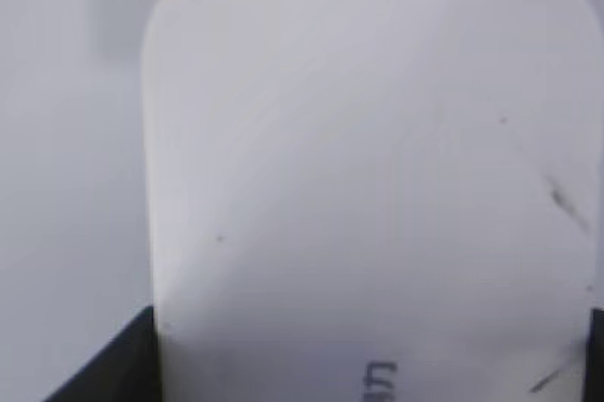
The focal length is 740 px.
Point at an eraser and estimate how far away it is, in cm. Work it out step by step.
Location: (368, 207)
Endpoints: (152, 266), (594, 266)
Apparent span = 594 − 152 = 442 px
Actual span ≈ 6.0 cm
Depth = focal length × actual span ÷ apparent span = 740 × 6.0 ÷ 442 = 10.0 cm
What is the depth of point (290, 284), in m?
0.101
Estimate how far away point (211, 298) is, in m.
0.102
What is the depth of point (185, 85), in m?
0.095
